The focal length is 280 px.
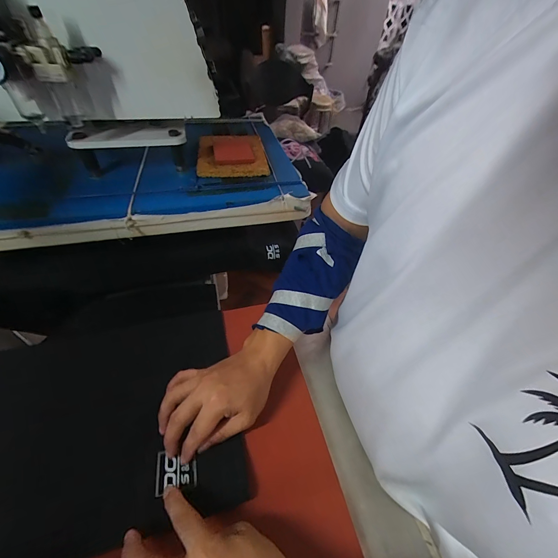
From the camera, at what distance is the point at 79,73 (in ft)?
1.270

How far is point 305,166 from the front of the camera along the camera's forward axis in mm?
1399

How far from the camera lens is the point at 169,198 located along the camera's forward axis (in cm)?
48.0

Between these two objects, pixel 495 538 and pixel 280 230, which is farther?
pixel 280 230

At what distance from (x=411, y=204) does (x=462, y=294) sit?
6.9cm

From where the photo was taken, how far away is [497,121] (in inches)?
5.81

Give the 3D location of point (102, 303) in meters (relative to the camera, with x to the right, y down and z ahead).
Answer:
(-0.362, 0.049, 0.569)

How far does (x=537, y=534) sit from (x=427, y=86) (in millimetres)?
274

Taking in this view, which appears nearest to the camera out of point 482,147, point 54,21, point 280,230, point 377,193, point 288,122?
point 482,147

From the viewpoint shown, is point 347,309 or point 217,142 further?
point 217,142

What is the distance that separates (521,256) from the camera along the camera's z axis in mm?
142

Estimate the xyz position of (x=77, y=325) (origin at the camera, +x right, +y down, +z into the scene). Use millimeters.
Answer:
(-408, 94, 562)

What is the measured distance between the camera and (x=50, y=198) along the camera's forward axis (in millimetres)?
436

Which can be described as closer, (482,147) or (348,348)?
(482,147)

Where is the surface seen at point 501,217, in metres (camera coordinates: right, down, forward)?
(0.119, -0.033, 0.148)

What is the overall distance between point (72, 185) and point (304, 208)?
1.338 ft

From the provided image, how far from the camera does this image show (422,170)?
0.186 metres

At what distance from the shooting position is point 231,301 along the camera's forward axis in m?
1.619

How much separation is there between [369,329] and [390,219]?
10.8cm

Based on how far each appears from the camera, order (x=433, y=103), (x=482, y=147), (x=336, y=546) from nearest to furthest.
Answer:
(x=482, y=147), (x=433, y=103), (x=336, y=546)

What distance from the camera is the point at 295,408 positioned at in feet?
1.223

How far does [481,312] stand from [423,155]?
0.351 feet

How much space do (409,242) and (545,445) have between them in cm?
13.1
